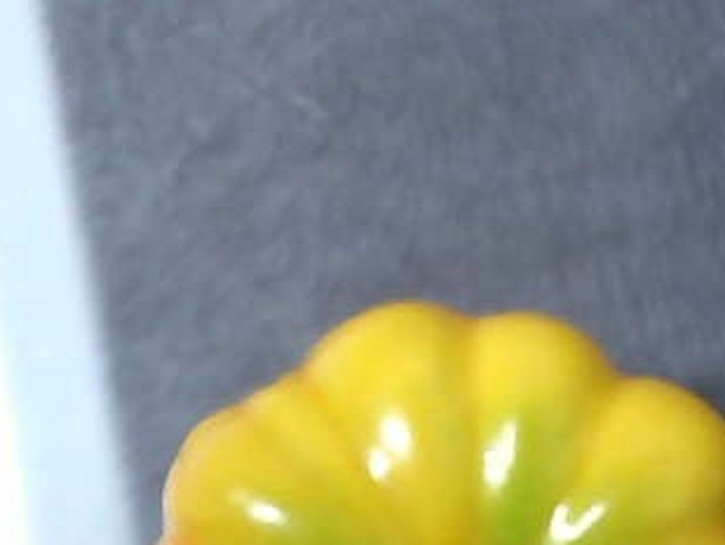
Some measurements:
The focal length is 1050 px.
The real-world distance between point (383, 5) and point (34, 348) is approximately 3.3 inches.
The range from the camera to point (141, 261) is 7.3 inches.
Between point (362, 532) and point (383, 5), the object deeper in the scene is point (383, 5).
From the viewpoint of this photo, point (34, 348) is 7.3 inches away.
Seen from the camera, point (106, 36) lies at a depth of 7.7 inches.
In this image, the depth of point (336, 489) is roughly 4.0 inches.
